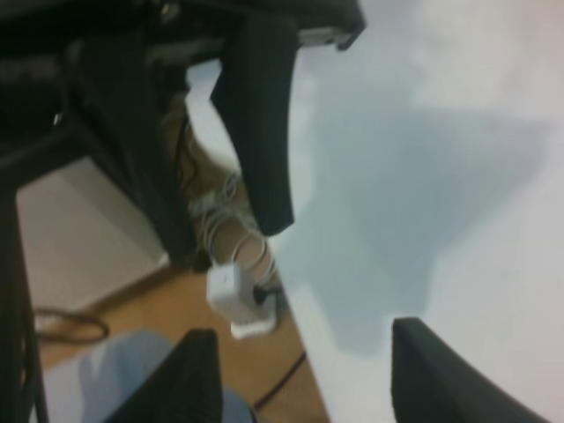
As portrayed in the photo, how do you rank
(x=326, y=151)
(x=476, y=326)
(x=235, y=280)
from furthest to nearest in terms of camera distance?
1. (x=235, y=280)
2. (x=326, y=151)
3. (x=476, y=326)

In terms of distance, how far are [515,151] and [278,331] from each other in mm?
860

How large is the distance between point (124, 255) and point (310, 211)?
981mm

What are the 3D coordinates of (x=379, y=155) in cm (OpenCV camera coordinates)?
(6.1, -3.6, 34.2)

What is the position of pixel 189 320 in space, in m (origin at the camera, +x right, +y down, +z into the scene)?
(-0.212, 0.243, 1.212)

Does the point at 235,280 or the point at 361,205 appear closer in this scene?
the point at 361,205

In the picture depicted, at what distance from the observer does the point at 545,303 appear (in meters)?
0.256

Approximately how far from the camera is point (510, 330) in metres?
0.256

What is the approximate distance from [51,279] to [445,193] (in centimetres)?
109.9

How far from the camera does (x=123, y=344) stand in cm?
51.1

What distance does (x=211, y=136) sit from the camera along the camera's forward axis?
0.399 m

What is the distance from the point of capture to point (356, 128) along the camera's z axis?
36.2 centimetres

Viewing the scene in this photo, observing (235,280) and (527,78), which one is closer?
(527,78)

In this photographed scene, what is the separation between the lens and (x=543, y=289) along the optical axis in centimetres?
26.0

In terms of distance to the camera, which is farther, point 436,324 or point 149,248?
point 149,248

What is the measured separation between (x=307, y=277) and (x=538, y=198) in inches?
5.15

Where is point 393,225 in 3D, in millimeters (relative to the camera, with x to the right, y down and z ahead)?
(63, 7, 310)

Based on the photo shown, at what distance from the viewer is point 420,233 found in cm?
30.1

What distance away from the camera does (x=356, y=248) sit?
310 mm

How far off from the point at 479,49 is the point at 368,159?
0.107 m

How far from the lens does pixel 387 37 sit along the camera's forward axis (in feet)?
1.310

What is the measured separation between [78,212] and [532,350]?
39.86 inches

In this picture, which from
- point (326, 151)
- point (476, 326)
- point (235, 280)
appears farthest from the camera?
point (235, 280)
